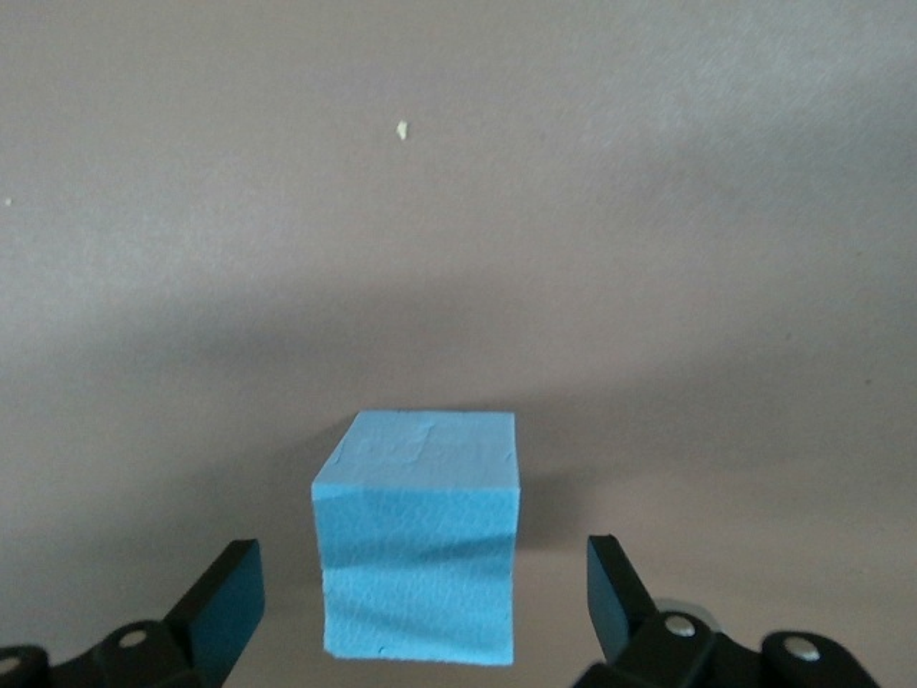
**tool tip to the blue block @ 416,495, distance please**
25 mm.

